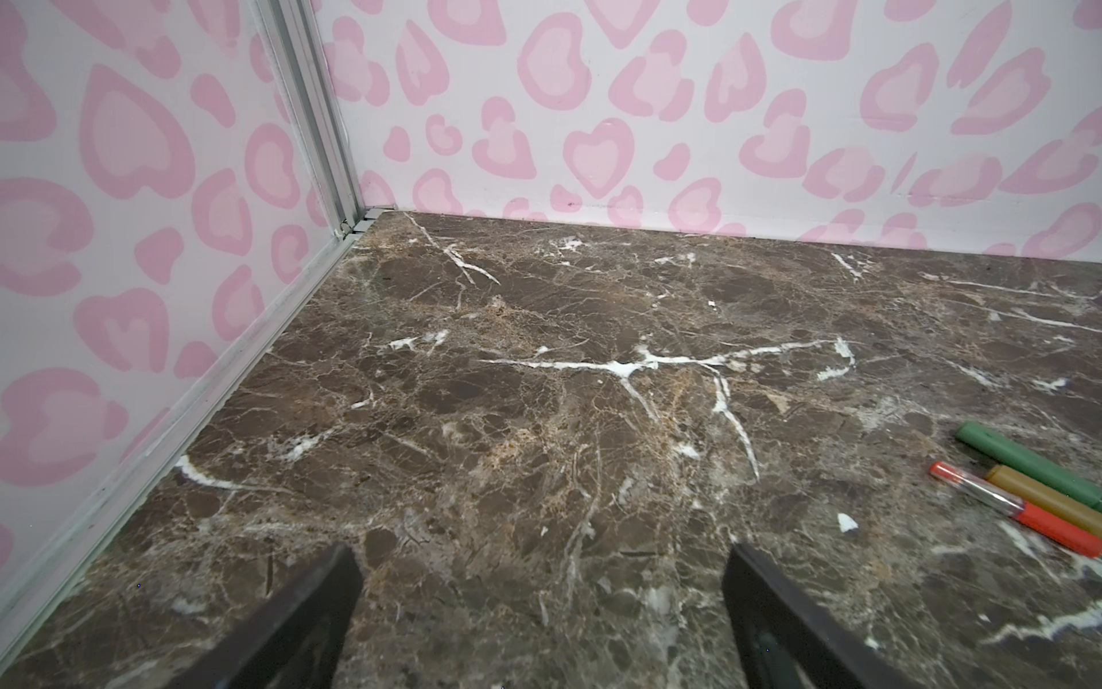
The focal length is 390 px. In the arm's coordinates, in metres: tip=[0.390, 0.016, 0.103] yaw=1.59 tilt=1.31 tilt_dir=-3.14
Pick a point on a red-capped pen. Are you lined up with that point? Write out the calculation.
Red-capped pen: at (989, 494)
Going straight down, the gripper lands at: (531, 658)
Gap right in the picture: about 0.243 m
Gap up in the picture: about 0.064 m
Picture right, in the arm's axes = (cos(yaw), sin(yaw)) = (cos(1.59), sin(1.59)) = (-0.019, 1.000)
Picture up, in the arm's axes = (-sin(yaw), cos(yaw)) = (-1.000, -0.019)
Move = gap right * picture right + gap up * picture up = 0.243 * (-0.019, 1.000) + 0.064 * (-1.000, -0.019) = (-0.069, 0.242) m
New position = tip + move = (0.390, 0.016) + (-0.069, 0.242) = (0.321, 0.258) m
Distance to move = sqrt((-0.069)^2 + 0.242^2) = 0.252 m
Lined up (within 0.02 m)? 0.252 >= 0.02, so no
